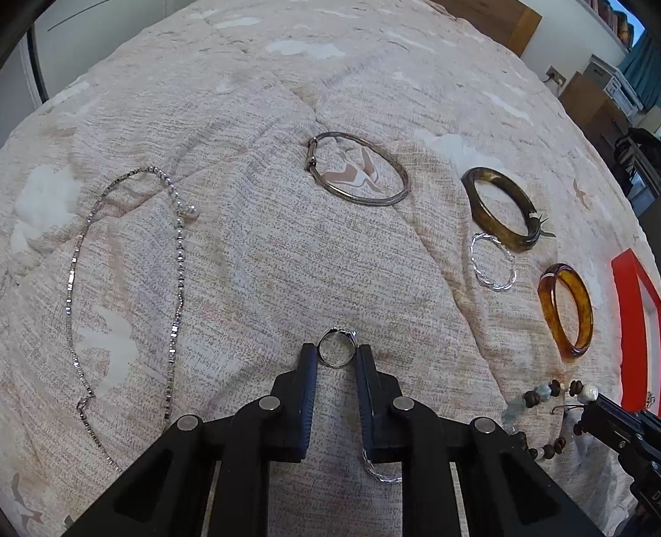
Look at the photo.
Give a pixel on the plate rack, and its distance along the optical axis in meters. No plate rack visible.
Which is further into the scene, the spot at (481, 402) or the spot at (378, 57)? The spot at (378, 57).
